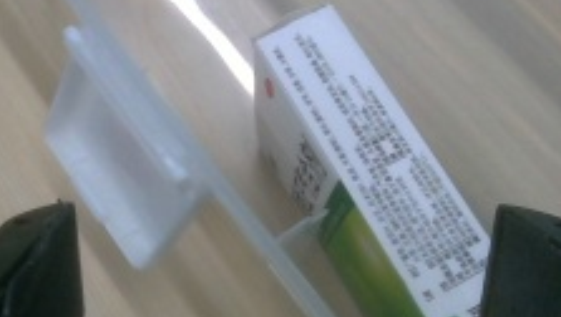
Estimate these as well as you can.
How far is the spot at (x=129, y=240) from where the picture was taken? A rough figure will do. 7in
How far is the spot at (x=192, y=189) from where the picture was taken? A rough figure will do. 6in
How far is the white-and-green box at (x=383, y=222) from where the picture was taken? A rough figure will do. 6in
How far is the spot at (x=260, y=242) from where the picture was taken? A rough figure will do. 10in
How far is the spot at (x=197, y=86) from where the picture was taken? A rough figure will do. 11in
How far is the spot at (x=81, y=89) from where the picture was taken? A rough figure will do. 7in
